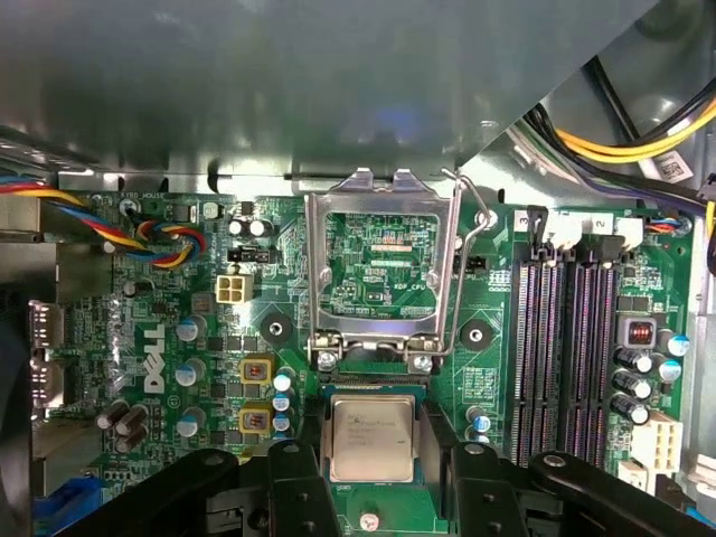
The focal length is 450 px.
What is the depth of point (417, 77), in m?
0.071
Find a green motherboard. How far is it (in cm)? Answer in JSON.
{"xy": [145, 369], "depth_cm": 16.7}
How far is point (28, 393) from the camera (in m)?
0.117
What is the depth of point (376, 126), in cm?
10.1
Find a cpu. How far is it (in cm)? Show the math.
Position in the image: (371, 437)
Endpoints: (373, 395), (373, 482)
Span in the image = 482 - 395 = 87 px
Actual span ≈ 3.2 cm
Distance = focal length × actual span / span in the image = 450 × 3.2 / 87 = 16.6 cm
